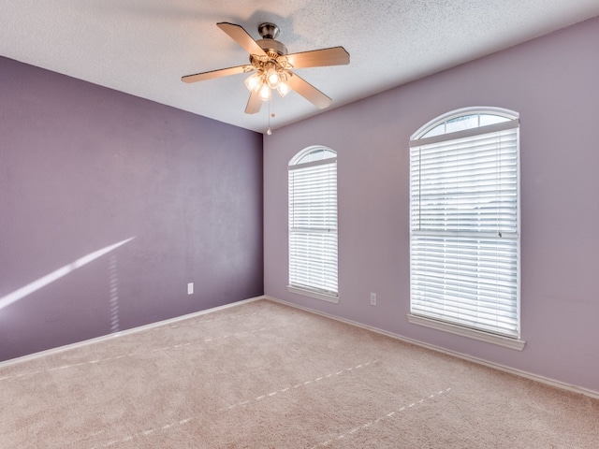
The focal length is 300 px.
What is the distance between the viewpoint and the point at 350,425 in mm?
1797

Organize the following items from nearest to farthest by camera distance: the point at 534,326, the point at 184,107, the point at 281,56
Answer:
the point at 281,56 < the point at 534,326 < the point at 184,107

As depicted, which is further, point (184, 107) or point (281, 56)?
point (184, 107)

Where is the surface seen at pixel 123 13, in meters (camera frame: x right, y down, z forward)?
(-1.18, -1.41, 1.98)

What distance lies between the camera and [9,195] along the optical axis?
2.56m

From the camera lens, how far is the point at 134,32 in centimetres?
217

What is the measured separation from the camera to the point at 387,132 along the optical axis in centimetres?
316

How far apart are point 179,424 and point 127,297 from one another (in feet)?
6.25

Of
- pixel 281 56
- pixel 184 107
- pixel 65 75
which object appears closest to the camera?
pixel 281 56

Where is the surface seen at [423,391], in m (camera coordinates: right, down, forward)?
(0.90, 1.21, 2.13)

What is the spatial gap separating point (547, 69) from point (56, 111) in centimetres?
418

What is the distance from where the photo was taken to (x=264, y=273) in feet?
15.4

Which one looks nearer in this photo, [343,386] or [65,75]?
[343,386]

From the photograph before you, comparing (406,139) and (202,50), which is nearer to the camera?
(202,50)

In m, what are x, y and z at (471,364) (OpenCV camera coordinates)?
(1.46, 1.19, 2.51)

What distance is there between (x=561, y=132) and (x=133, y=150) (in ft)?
13.0

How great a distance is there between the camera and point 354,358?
104 inches

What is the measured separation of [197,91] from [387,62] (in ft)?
6.36

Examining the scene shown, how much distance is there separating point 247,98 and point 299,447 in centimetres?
319

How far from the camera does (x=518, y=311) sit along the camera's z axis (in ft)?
7.68

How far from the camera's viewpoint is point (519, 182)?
7.66ft

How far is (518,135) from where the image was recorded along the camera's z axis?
2.35 m

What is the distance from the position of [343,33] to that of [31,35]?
7.65ft
